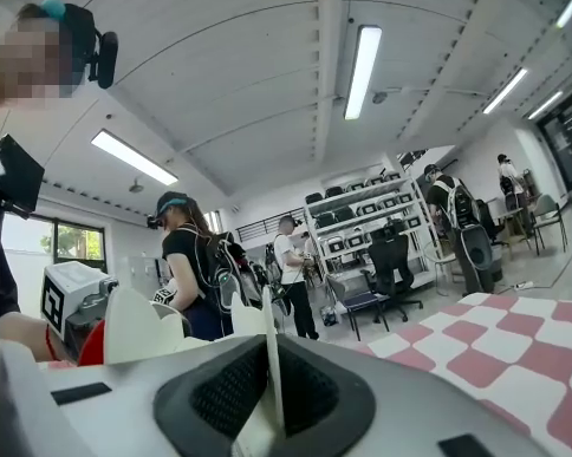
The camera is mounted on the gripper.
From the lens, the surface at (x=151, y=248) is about 3271 mm away.
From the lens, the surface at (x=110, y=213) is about 2356 mm away.
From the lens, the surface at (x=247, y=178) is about 3484 mm away.
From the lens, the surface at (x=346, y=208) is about 2881 mm away.
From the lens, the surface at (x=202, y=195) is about 3465 mm away.
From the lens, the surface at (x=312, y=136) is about 2839 mm away.
